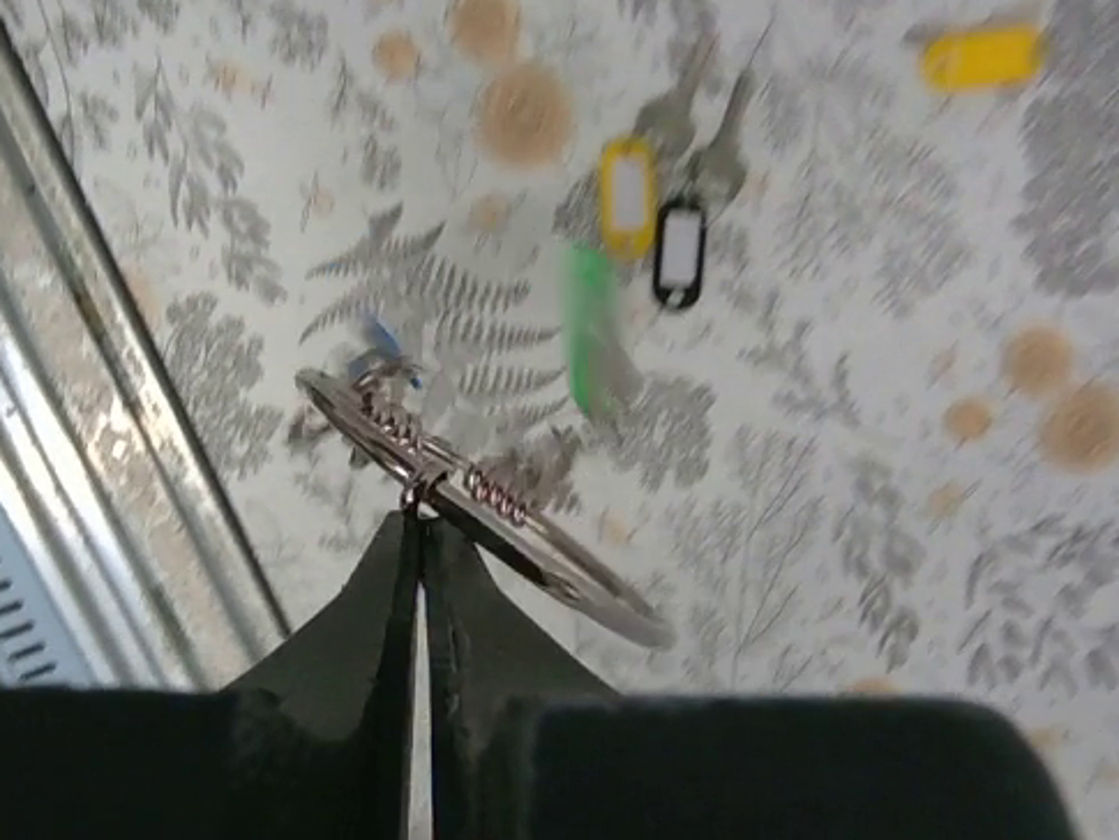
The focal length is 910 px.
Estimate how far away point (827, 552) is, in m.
0.414
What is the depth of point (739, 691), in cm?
42.7
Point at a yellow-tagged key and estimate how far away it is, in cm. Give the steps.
Pixel: (993, 56)
Edge pixels: (921, 64), (1040, 51)
Size in the image = √((1040 − 921)² + (64 − 51)²) = 120 px
Physical size ≈ 4.8 cm
Distance from the camera = focal length × physical size ÷ size in the image = 910 × 4.8 ÷ 120 = 36.4 cm
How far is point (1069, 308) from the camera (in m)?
0.392
